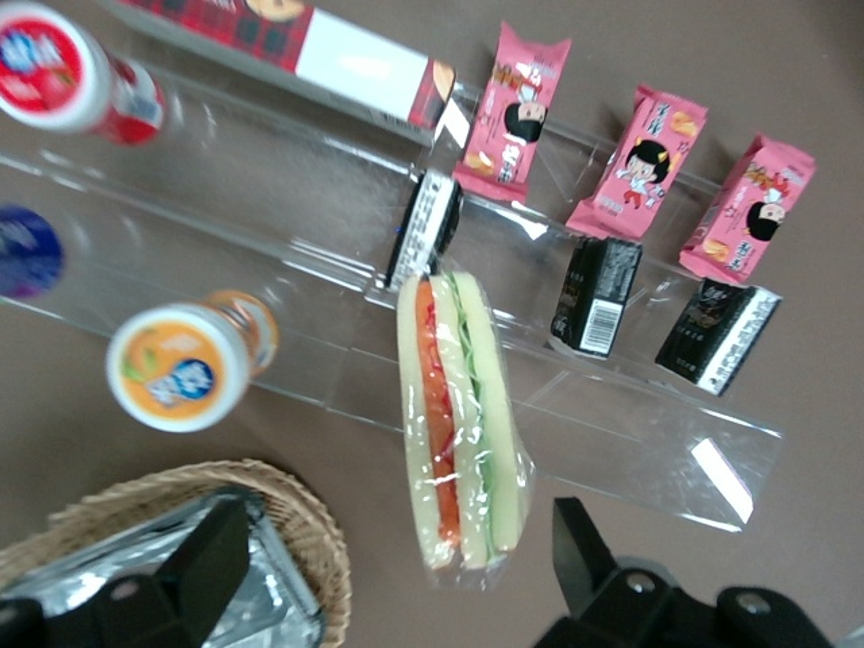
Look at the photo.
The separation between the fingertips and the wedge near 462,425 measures 9.5 centimetres.
